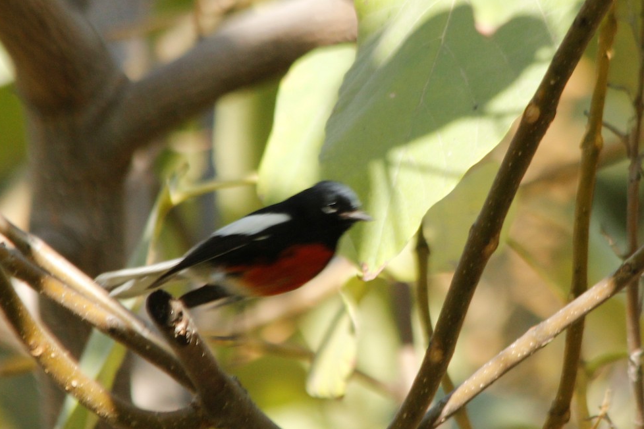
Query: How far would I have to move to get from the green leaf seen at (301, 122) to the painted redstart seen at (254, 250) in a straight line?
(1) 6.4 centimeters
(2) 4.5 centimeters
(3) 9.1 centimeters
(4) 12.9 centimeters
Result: 3
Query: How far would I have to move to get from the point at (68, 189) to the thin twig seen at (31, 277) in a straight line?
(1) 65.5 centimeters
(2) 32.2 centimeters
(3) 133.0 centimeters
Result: 2
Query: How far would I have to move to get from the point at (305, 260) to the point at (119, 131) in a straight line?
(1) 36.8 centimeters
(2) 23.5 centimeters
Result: 2
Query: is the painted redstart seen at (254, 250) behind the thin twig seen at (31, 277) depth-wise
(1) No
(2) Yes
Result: 2
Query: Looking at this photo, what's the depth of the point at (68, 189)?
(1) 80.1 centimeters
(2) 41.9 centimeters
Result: 1
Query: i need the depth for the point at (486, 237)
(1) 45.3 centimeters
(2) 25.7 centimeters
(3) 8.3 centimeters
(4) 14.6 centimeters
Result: 1
